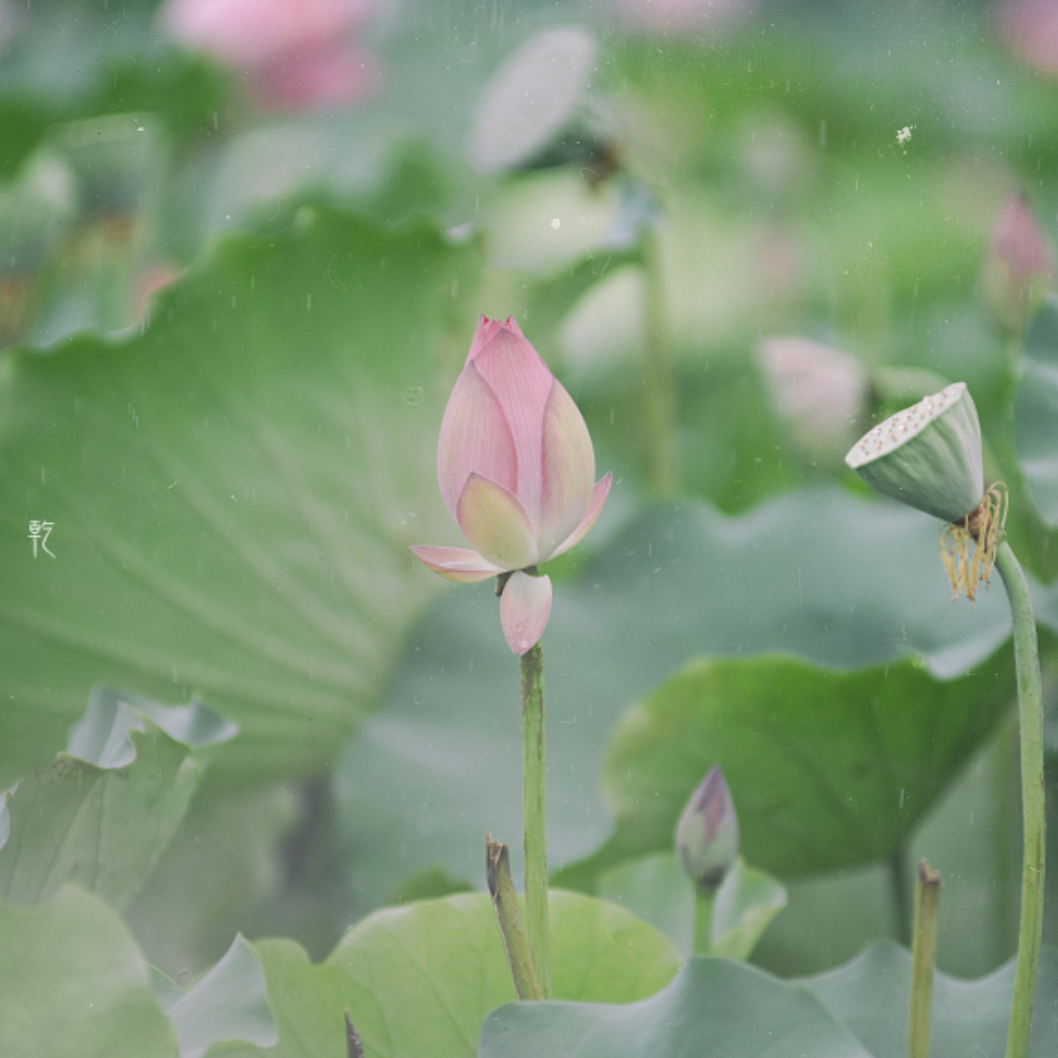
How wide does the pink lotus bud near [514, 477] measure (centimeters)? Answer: 6.5 cm wide.
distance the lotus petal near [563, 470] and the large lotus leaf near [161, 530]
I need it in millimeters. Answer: Looks like 426 mm.
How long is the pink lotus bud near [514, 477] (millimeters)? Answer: Around 125 mm long.
